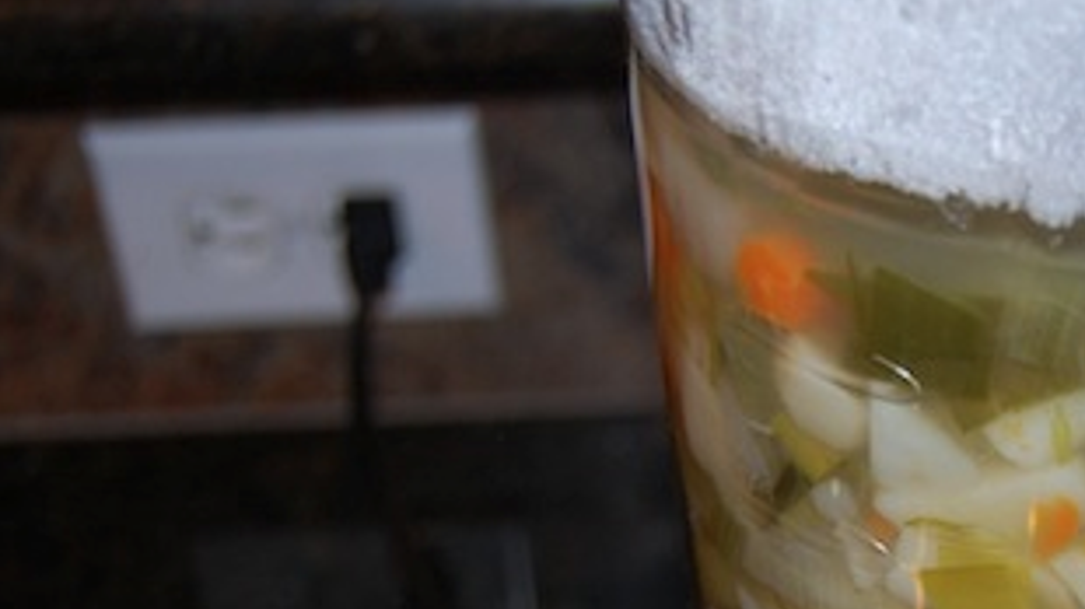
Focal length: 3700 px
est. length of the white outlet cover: 10.1 centimetres.
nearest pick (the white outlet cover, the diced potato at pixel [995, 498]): The diced potato.
